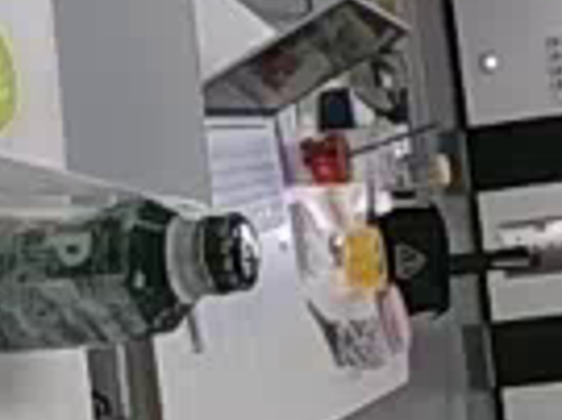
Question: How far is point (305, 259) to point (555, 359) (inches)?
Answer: 221.5

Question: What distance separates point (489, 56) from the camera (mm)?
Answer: 6669

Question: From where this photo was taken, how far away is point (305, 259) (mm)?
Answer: 1348

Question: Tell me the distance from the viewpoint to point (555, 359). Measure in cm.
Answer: 649.7

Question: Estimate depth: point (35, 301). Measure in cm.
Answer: 44.6

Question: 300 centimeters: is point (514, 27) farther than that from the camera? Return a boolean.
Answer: true

